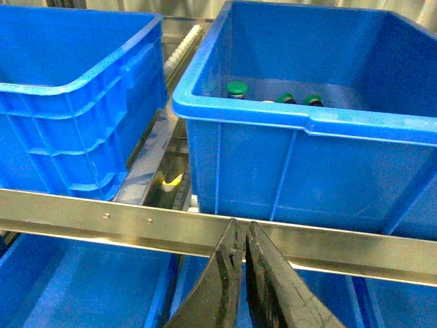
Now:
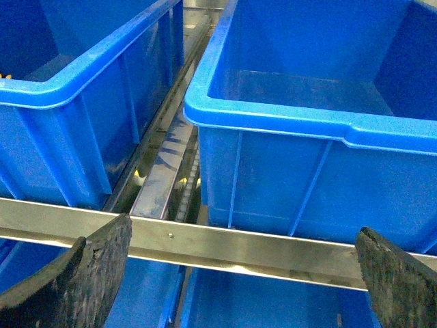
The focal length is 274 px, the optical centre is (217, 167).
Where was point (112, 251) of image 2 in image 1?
on the gripper
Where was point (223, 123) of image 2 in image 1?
[203, 116]
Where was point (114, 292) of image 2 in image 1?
on the gripper
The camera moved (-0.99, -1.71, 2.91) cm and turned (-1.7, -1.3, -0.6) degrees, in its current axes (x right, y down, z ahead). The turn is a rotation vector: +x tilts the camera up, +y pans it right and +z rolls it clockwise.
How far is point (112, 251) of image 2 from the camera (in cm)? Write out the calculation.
Same point in image 1: it moves with the camera, so can't triangulate
Depth by eye ≈ 8.1 cm
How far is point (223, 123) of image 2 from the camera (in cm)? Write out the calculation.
Same point in image 1: (203, 116)
Lens distortion: small
Corrected for the turn = (203, 116) rotated by (1.7, 1.3, 0.6) degrees = (210, 107)
Shift in y = 107 - 123 = -16 px
Pixels from centre = 107 - 167 = -60 px
Depth = (focal length · move down - pixels from centre · move ahead) / shift = (274 · (-1.71) - (-60) · 2.91) / (-16) = (-468.54 - (-174.6)) / (-16) = -293.94 / (-16) = 18.4 cm
